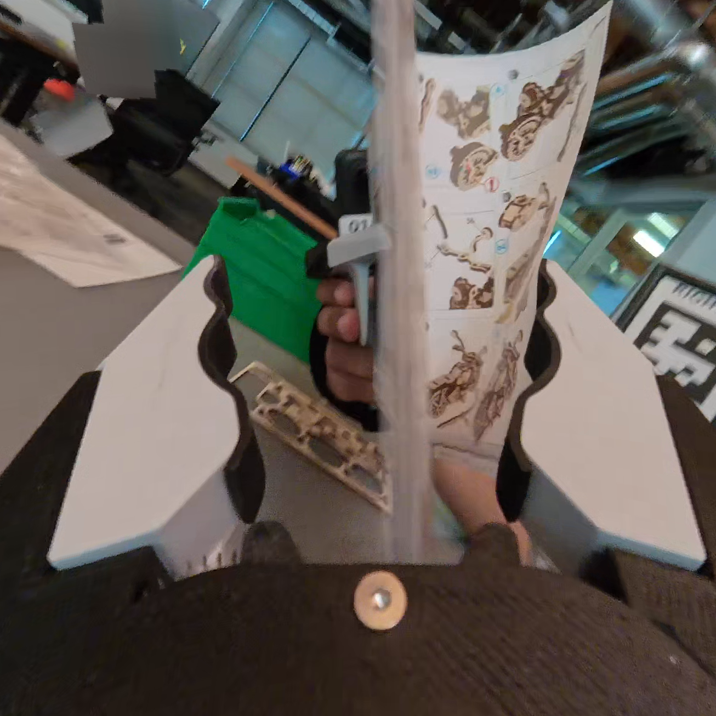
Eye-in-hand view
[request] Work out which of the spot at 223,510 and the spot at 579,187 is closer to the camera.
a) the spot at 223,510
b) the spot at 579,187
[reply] a) the spot at 223,510
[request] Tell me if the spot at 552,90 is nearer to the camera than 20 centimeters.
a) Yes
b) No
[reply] a) Yes
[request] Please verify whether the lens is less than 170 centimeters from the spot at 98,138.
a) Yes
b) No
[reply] b) No
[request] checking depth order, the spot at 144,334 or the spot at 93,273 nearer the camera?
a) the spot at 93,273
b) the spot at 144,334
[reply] b) the spot at 144,334
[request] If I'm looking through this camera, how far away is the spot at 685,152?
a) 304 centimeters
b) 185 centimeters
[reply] a) 304 centimeters
